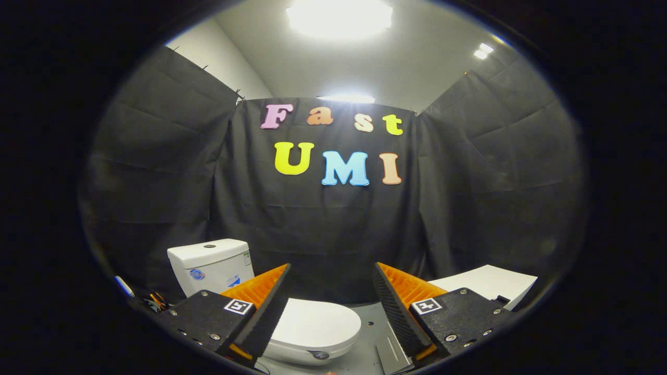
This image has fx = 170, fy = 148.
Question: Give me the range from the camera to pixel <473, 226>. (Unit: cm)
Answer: 68.3 cm

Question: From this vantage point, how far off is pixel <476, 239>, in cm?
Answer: 64.1 cm

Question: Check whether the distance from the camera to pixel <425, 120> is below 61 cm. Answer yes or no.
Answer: No

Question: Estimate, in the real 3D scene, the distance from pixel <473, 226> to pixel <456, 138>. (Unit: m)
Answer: 0.678 m

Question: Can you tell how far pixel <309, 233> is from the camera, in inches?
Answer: 44.6 in

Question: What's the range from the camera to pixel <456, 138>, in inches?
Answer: 35.6 in

